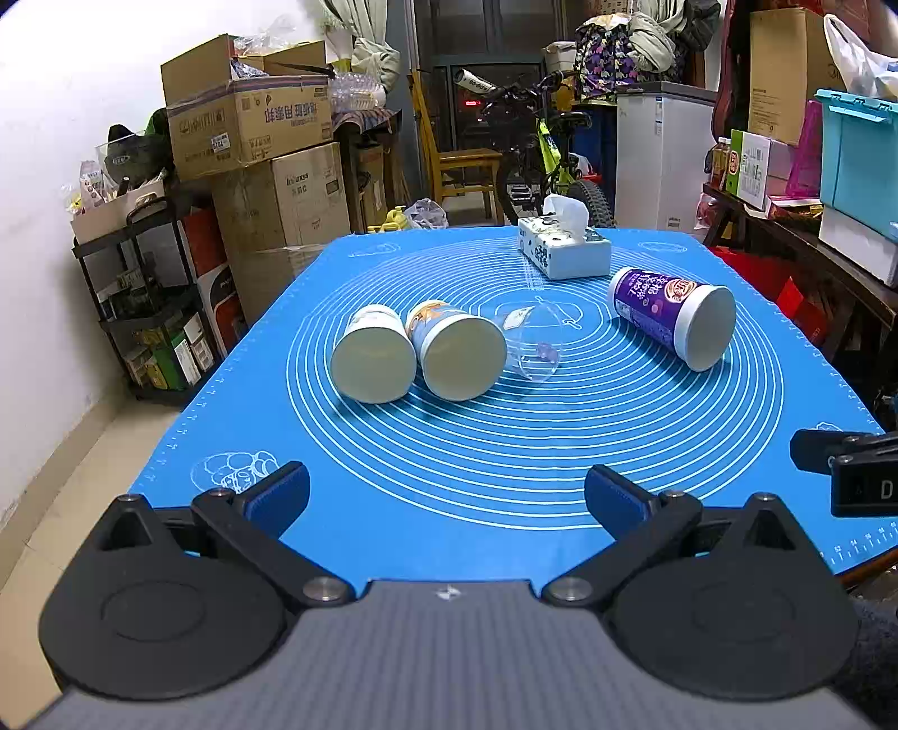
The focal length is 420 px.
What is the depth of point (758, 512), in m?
0.073
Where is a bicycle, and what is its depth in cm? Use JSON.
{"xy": [506, 115], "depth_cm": 144.7}
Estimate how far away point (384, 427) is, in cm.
31.4
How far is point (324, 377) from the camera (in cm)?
37.4
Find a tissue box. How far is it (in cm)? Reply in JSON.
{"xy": [550, 247], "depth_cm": 49.1}
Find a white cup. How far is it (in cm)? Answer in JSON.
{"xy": [372, 361], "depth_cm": 31.7}
